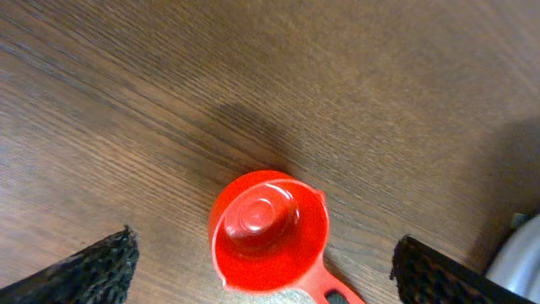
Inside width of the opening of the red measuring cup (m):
0.054
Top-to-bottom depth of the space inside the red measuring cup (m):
0.025
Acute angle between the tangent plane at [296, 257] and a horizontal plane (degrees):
59
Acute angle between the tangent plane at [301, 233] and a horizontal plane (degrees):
64
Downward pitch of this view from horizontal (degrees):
75
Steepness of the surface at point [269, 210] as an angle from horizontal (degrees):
13
